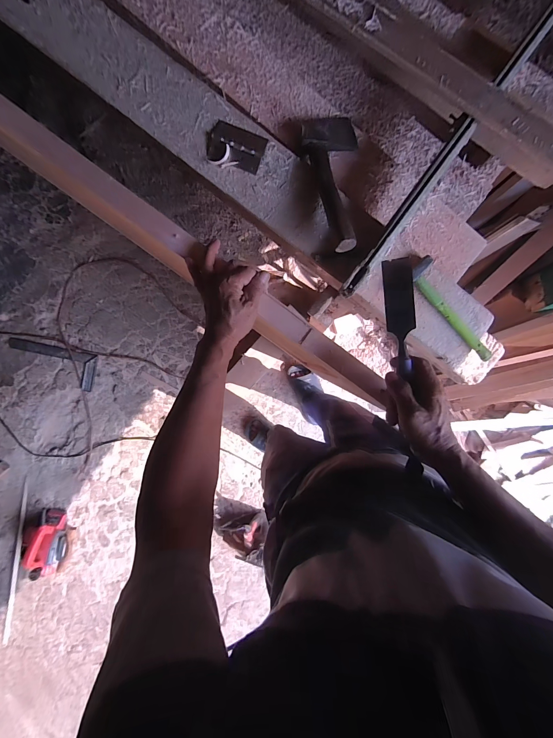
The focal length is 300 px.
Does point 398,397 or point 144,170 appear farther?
point 144,170

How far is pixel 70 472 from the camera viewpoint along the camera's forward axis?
1275 millimetres

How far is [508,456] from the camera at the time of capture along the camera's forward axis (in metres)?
1.23

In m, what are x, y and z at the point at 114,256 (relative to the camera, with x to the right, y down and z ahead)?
(-0.669, -0.465, 1.221)

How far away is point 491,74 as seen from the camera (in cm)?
52.5

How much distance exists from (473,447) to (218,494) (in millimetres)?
1102

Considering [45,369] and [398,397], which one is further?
[45,369]

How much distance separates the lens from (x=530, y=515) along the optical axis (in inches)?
13.07

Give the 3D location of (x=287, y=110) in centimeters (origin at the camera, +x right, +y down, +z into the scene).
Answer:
(2.1, -51.0, 58.5)

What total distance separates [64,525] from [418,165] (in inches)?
68.14

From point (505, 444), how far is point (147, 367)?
153.3cm

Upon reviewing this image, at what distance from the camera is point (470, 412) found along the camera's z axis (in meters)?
1.24

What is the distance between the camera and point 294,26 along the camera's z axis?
612 millimetres

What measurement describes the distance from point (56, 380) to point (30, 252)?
524mm

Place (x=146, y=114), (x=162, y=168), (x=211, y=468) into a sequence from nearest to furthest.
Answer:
(x=211, y=468)
(x=146, y=114)
(x=162, y=168)

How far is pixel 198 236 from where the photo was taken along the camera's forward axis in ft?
3.94

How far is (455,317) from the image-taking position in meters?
0.58

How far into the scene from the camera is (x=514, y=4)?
0.62 meters

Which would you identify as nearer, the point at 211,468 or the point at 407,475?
the point at 211,468

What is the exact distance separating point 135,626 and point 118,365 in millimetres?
1191

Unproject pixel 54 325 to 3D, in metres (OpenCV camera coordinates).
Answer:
(-0.920, -0.180, 1.226)

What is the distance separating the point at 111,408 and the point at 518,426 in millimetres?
1697

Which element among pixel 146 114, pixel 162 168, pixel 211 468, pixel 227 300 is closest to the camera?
pixel 211 468
